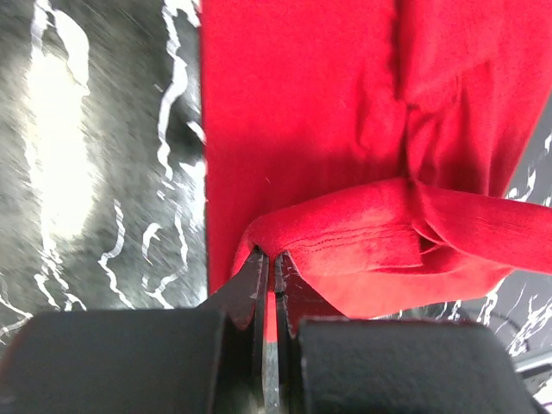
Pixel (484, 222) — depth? 19.1 centimeters
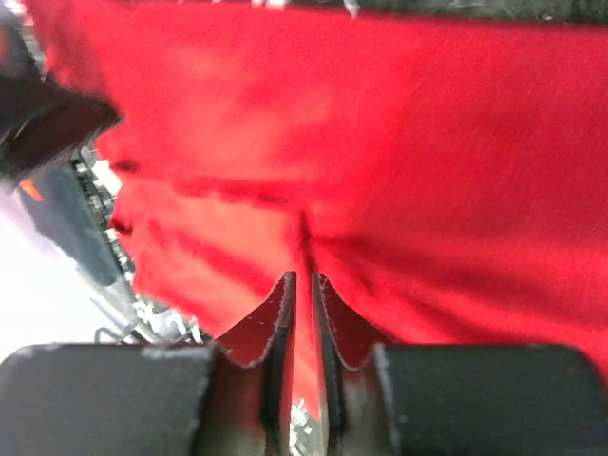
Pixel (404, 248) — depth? 14.3 centimeters
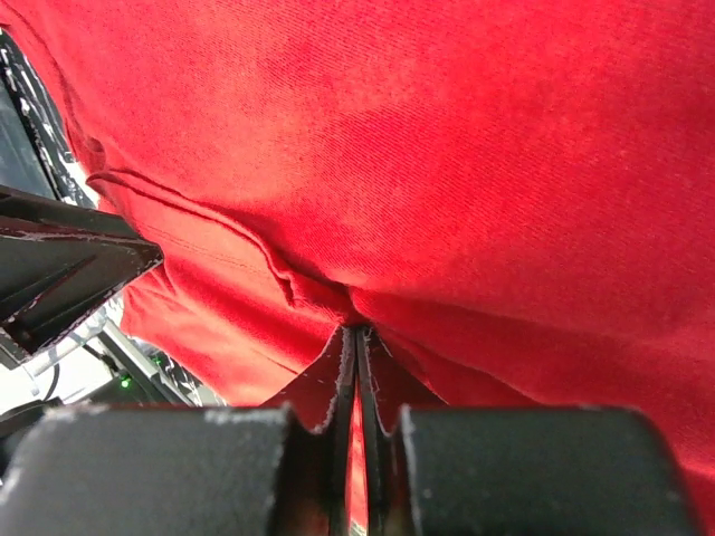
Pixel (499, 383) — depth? 11.8 centimeters
